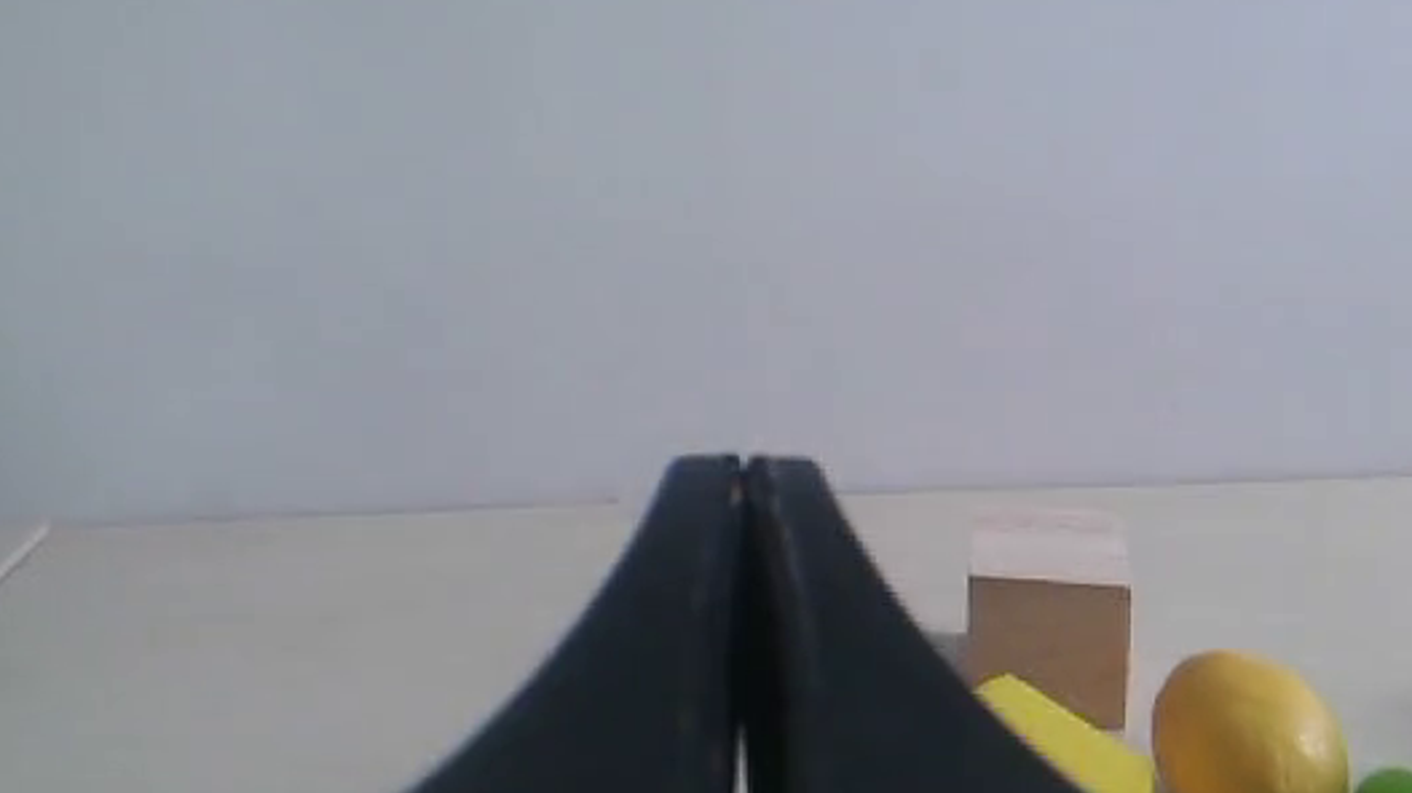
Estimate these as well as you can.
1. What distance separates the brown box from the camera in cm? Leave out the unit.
49.7
